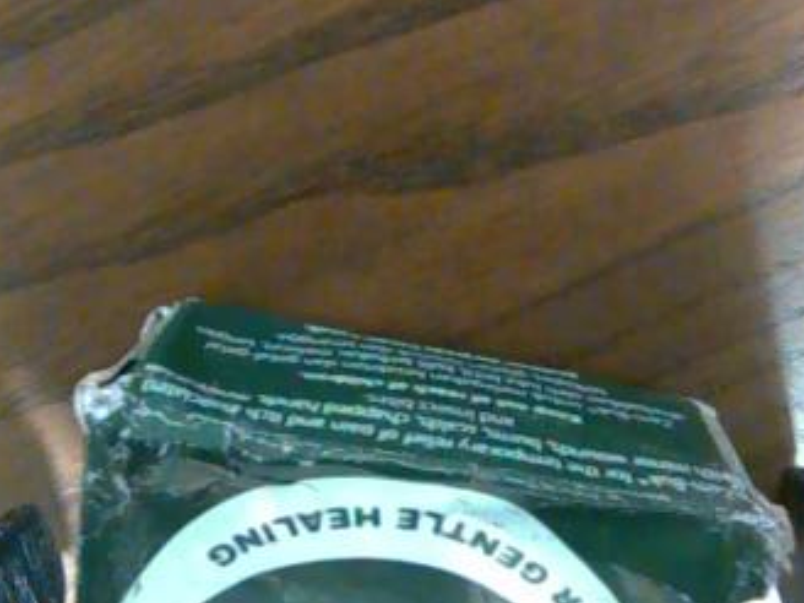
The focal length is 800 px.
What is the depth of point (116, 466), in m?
0.068
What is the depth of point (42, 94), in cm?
8.5
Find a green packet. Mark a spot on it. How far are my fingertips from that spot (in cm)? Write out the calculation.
Where the fingertips would meet: pixel (393, 565), depth ≈ 9.5 cm
Green packet: pixel (410, 530), depth ≈ 6.9 cm
Ahead = object depth - fingertip depth = 6.9 - 9.5 = -2.6 cm
Right of the fingertips ≈ 0.2 cm
Down from the fingertips ≈ -1.2 cm
Distance = sqrt(ahead^2 + right^2 + down^2) = sqrt((-2.6)^2 + 0.2^2 + (-1.2)^2) = 2.9 cm
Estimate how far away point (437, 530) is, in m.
0.069
